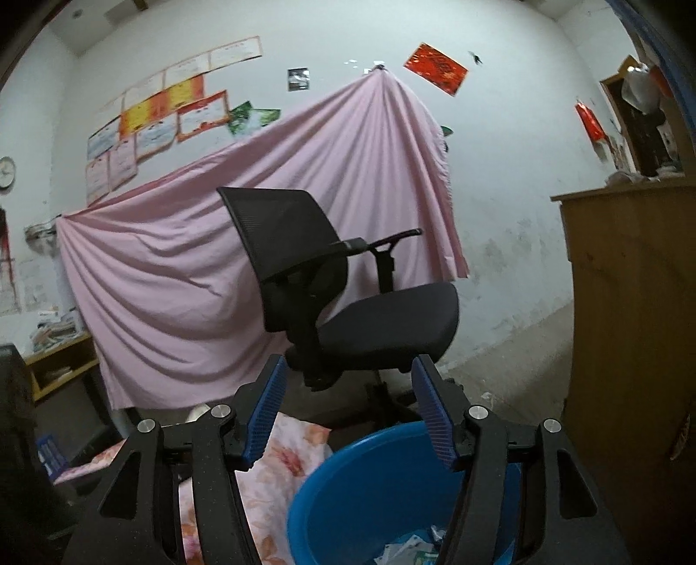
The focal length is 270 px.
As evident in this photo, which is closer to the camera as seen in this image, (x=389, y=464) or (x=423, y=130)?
(x=389, y=464)

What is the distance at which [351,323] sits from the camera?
703 millimetres

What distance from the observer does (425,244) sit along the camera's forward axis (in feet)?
3.627

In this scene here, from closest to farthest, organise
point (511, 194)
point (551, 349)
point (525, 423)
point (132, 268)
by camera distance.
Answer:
point (525, 423), point (132, 268), point (551, 349), point (511, 194)

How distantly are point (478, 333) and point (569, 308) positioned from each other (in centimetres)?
79.0

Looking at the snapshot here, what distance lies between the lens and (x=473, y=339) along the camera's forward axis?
1.245 m

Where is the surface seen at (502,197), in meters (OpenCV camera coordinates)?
(0.839, -0.492, 1.189)

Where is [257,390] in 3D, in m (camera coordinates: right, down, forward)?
(-0.031, 0.036, 0.088)

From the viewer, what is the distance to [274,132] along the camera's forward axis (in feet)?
3.120

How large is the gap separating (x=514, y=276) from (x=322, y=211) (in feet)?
3.496

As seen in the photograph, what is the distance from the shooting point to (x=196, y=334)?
98.6cm

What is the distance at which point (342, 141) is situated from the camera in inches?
40.26

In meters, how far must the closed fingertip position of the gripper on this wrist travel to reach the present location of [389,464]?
0.290

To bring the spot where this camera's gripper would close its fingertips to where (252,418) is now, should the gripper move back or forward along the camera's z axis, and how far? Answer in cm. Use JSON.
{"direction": "back", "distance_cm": 5.5}

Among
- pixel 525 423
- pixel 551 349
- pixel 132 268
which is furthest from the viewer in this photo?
pixel 551 349

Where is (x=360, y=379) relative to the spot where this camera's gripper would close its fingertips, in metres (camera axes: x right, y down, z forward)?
(0.070, 0.369, 1.043)

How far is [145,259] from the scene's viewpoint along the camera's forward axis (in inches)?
35.92

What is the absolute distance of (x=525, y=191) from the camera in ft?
3.964

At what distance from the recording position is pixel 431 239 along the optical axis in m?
1.082

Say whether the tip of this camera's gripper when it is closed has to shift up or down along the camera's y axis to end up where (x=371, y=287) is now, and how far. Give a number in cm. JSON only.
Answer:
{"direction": "up", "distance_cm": 4.8}

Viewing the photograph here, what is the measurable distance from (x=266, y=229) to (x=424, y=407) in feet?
2.302

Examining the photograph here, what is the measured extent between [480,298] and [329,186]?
90.1 centimetres

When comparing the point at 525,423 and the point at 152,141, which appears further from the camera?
the point at 152,141

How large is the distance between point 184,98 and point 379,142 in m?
1.031

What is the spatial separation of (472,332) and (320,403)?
2.692 feet

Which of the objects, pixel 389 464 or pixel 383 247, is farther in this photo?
pixel 383 247

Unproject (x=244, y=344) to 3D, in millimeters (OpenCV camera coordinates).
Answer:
(-408, 221, 1024)
